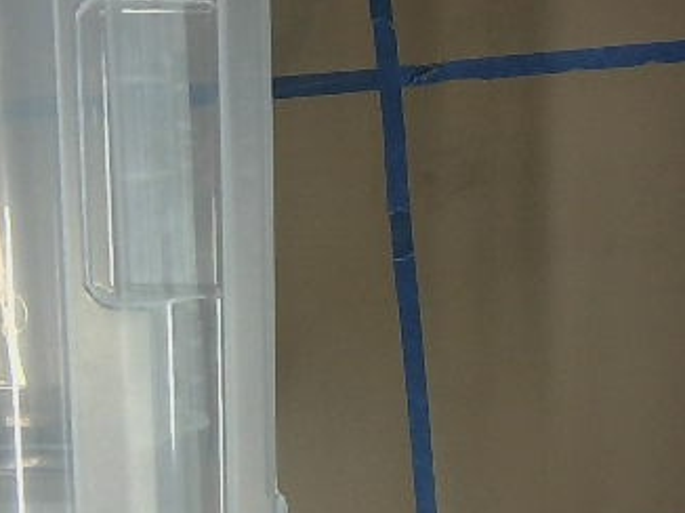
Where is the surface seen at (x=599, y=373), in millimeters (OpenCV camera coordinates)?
(124, 56, 463)

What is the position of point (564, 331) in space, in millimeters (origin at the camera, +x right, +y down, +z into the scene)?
(106, 36, 461)

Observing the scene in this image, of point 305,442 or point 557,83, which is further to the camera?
point 305,442

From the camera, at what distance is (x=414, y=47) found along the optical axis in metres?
0.443

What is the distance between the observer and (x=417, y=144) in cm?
45.0

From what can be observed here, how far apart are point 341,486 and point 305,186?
14.7 cm

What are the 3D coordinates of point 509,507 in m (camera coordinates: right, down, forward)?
(0.082, 0.123, 0.476)

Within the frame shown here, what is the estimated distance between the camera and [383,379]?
469 mm

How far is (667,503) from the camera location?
472 mm

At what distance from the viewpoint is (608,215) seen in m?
0.451

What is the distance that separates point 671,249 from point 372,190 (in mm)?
144

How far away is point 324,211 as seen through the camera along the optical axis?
0.457 m

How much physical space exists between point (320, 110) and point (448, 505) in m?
0.200

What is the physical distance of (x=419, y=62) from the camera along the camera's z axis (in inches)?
17.48

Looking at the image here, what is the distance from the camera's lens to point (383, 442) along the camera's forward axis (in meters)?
0.474

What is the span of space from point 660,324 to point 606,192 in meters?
0.070

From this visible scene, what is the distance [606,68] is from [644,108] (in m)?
0.026

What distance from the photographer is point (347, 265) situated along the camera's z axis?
46.1 cm

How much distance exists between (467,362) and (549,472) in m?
0.069
